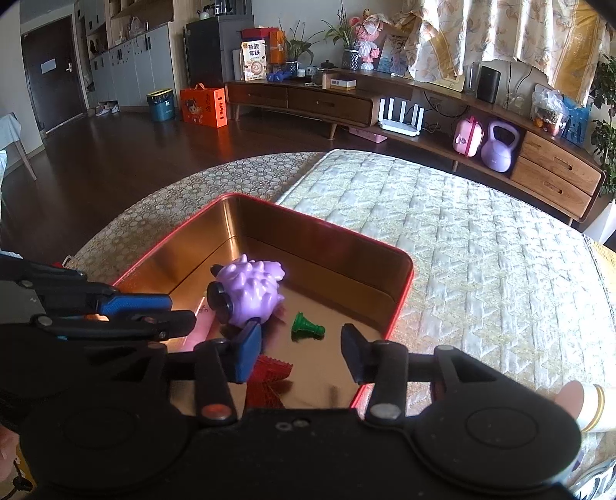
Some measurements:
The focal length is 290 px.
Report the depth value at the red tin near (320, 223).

Roughly 23.1 centimeters from the viewpoint.

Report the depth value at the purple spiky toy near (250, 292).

Roughly 19.6 centimeters from the viewpoint.

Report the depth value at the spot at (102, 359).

Roughly 8.8 centimeters from the viewpoint.

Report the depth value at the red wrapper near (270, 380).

Roughly 17.0 centimeters from the viewpoint.

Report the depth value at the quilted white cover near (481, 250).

Roughly 30.1 centimeters from the viewpoint.

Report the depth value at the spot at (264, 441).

Roughly 4.8 centimeters from the viewpoint.

